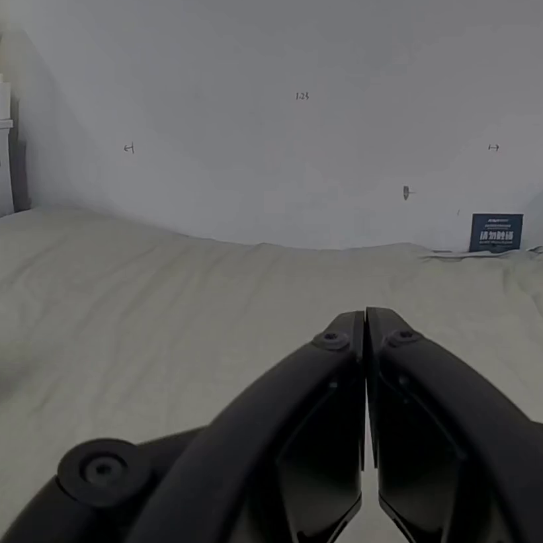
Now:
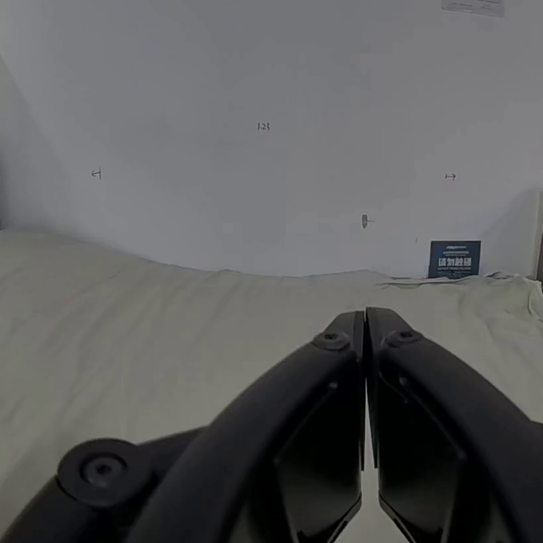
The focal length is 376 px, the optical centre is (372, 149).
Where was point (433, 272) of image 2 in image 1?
[475, 246]
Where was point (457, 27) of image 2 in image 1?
out of view
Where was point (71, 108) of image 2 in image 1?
[101, 84]
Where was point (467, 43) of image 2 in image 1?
[510, 11]
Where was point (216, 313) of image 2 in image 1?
[256, 288]
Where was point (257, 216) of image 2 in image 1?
[296, 188]
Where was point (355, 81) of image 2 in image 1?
[396, 49]
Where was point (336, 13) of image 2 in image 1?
out of view
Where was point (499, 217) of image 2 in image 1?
[541, 190]
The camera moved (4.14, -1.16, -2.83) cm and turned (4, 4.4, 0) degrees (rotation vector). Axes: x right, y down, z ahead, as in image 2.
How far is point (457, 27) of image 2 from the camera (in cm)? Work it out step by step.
Match in image 1: out of view, so can't triangulate
Depth by eye ≈ 119.9 cm
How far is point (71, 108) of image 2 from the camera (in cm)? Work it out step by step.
Match in image 1: (101, 84)
Lens distortion: too large to triangulate
Depth by eye ≈ 111.3 cm
